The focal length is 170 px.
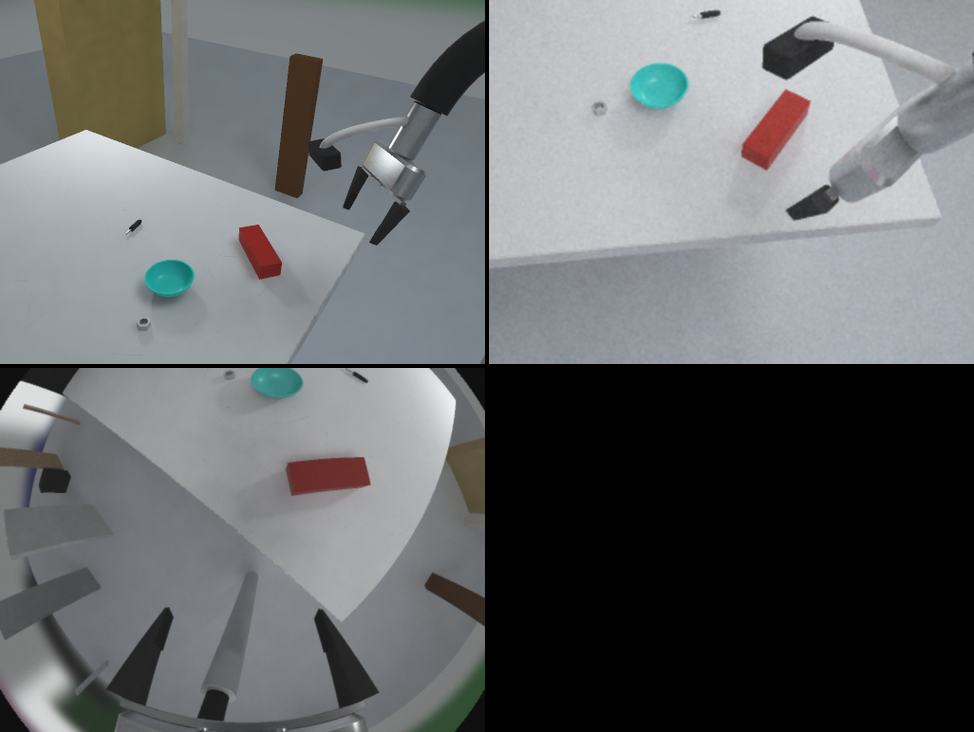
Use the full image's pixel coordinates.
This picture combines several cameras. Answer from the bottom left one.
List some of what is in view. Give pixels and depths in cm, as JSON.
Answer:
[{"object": "bowl", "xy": [276, 382], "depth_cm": 19.5}, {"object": "block", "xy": [327, 475], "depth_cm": 19.5}, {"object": "nut", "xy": [229, 373], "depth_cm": 19.8}]

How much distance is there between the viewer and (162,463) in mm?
253

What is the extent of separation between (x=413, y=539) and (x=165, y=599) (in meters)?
2.183

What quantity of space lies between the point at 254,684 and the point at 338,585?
69.65 inches

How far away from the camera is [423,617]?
1028mm

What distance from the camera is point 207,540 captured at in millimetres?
1190

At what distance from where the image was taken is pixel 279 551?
254 mm

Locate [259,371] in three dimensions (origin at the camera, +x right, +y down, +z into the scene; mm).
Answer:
(28, -297, 178)

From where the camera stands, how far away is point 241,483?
0.797 ft

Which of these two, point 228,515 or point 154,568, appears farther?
point 154,568

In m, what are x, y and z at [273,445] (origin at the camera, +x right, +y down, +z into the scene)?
(0.046, -0.157, 0.225)

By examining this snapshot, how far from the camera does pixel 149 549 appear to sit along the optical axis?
127.4 centimetres

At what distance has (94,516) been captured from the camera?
4.040 feet

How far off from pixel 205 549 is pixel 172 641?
1005 millimetres

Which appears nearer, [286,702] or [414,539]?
[414,539]

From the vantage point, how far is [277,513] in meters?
0.244

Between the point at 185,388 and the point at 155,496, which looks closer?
the point at 185,388

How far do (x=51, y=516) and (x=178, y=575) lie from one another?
1.247 metres
